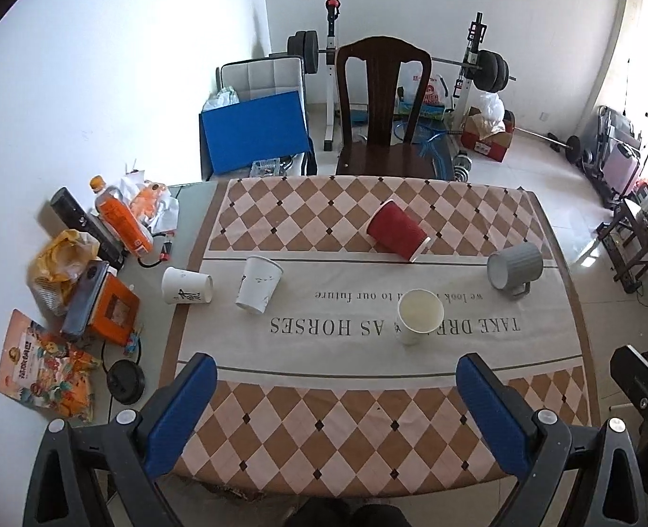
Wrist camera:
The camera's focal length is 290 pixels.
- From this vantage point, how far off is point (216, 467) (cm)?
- 37 cm, roughly.
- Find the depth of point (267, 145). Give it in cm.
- It's 118 cm away.
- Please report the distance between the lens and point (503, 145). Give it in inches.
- Roughly 70 in.
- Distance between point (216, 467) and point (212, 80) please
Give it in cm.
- They're about 144 cm apart.
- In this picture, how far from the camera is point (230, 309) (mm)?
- About 533 mm.
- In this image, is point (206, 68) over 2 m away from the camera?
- No
